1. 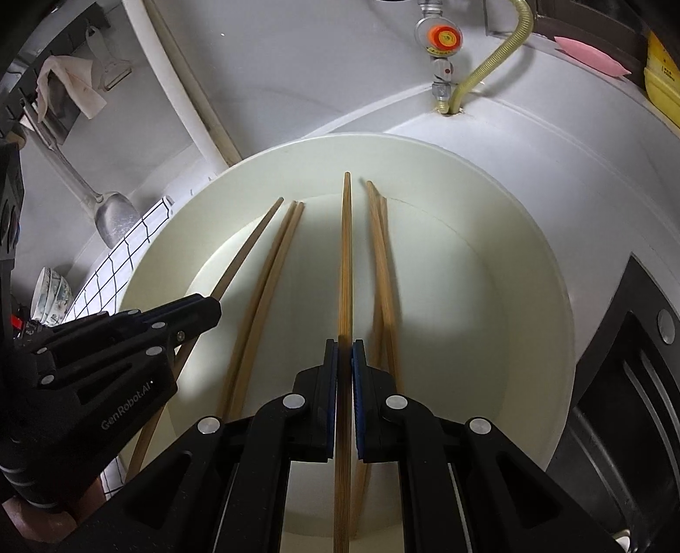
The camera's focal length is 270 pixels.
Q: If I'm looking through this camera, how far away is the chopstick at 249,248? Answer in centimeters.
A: ~21.9 centimeters
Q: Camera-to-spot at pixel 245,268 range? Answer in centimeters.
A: ~21.7 centimeters
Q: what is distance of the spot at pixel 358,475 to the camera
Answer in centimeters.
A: ~11.9 centimeters
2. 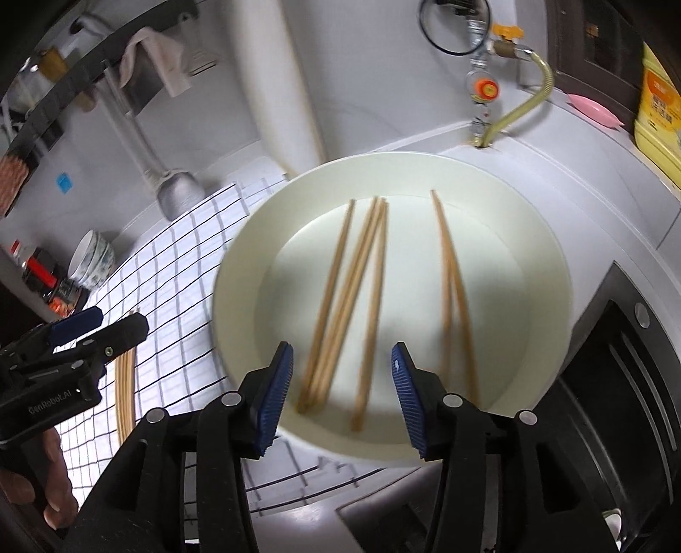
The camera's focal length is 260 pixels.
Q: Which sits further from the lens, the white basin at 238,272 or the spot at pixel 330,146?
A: The spot at pixel 330,146
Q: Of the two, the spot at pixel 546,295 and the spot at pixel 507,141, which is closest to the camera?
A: The spot at pixel 546,295
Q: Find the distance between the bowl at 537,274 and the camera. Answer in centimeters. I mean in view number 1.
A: ~10.9 centimeters
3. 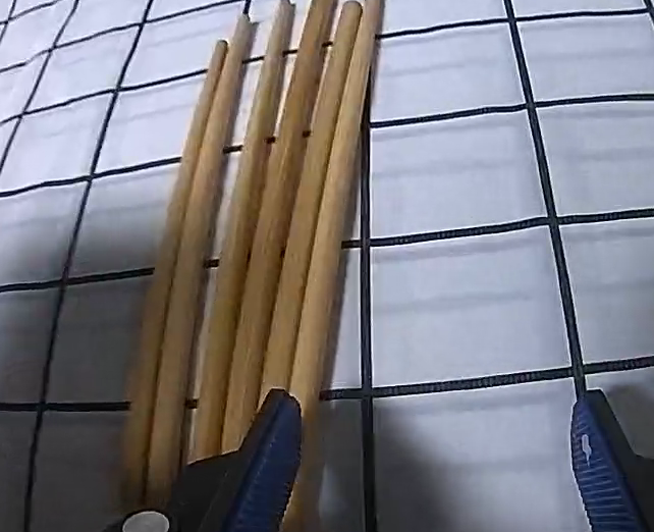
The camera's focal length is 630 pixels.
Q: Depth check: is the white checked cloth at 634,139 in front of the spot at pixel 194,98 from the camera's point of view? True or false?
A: True
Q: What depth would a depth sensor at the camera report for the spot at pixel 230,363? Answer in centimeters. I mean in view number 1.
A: ~17.2 centimeters
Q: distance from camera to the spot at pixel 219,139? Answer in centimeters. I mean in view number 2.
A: ~43.4 centimeters
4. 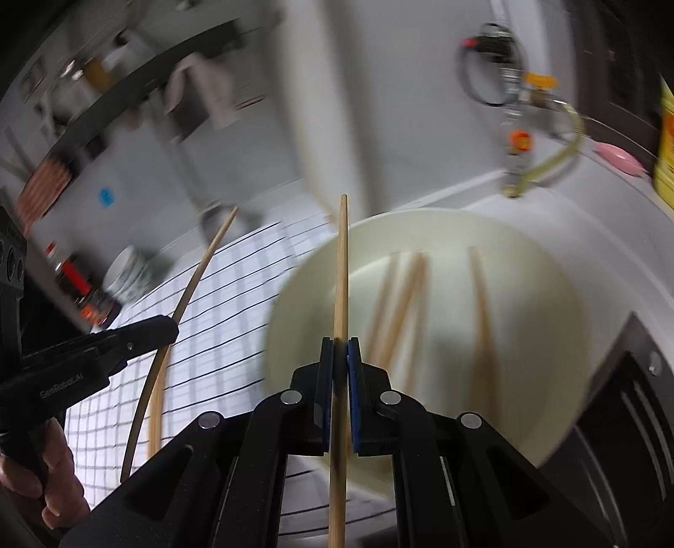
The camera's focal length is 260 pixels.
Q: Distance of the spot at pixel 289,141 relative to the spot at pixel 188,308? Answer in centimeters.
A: ~38.7 centimeters
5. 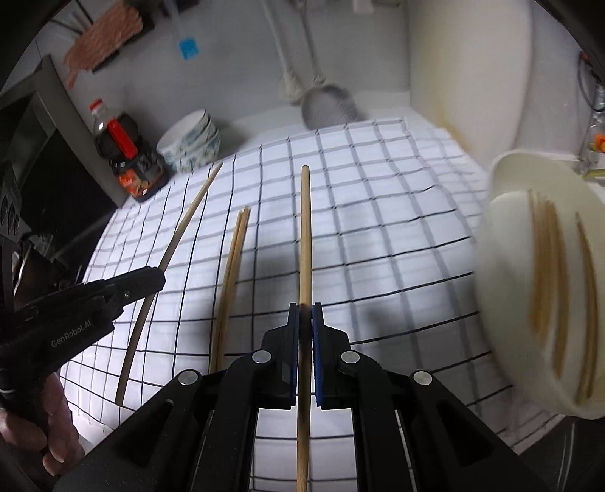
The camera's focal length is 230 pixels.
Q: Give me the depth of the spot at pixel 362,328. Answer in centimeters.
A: ~18.9 centimeters
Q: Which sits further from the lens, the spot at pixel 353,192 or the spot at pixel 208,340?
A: The spot at pixel 353,192
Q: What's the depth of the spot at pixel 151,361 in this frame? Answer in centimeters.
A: ~20.8 centimeters
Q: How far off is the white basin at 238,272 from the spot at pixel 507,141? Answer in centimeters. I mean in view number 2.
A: ~47.3 centimeters
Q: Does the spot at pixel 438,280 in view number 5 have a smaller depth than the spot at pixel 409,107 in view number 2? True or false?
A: True
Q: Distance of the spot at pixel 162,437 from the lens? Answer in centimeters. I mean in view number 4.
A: ~24.4 centimeters
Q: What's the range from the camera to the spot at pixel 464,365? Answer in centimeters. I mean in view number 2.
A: ~18.2 centimeters
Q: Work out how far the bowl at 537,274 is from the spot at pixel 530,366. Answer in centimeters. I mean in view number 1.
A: ~4.7 centimeters
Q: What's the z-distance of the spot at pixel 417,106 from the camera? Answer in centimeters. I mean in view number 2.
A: ~31.2 centimeters
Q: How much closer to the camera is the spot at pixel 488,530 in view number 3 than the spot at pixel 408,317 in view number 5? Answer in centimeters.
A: 6.5 centimeters
